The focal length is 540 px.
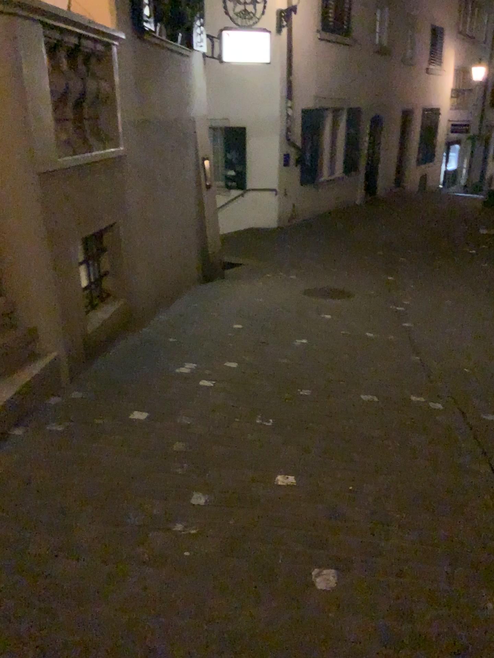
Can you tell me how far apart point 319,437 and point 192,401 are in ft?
2.83

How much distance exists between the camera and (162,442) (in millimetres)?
2939

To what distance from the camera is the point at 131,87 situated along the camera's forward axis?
15.4ft

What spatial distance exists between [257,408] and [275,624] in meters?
1.72

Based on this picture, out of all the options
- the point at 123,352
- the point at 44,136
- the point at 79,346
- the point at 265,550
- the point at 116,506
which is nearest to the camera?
the point at 265,550

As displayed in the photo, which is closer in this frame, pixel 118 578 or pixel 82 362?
pixel 118 578

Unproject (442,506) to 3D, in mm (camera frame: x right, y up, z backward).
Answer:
(893, -839, -2471)

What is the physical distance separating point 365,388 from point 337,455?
106 cm

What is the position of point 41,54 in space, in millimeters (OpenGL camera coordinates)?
(-1188, 1556, -3158)

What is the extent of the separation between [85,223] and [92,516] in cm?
233

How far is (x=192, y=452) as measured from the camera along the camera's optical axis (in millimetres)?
2850

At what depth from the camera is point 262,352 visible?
178 inches

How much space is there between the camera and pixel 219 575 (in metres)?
1.97

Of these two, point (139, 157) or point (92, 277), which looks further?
point (139, 157)

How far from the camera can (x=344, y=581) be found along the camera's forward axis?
6.47ft

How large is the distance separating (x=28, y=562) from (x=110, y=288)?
301 centimetres

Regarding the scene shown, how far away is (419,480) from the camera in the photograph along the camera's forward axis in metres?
2.68

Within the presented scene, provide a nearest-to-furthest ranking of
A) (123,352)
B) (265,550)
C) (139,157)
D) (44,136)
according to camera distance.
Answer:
(265,550) < (44,136) < (123,352) < (139,157)

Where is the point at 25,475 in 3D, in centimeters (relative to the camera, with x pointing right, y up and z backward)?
(-104, -72, -256)

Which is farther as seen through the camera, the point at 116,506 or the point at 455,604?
the point at 116,506

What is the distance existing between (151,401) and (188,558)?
1.50 meters

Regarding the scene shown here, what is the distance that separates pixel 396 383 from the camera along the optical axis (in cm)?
399

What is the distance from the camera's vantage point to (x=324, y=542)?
2.18 metres
